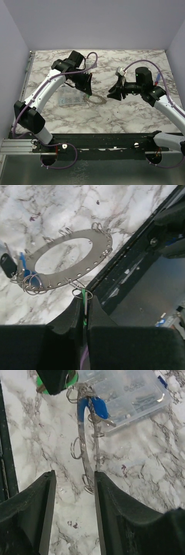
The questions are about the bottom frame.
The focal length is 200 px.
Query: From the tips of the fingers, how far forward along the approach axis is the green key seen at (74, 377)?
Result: 8.8cm
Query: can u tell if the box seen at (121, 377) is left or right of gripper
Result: Right
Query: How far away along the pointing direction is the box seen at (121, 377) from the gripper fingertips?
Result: 31.8cm
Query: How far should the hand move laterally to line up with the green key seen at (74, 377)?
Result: Left by 0.1cm
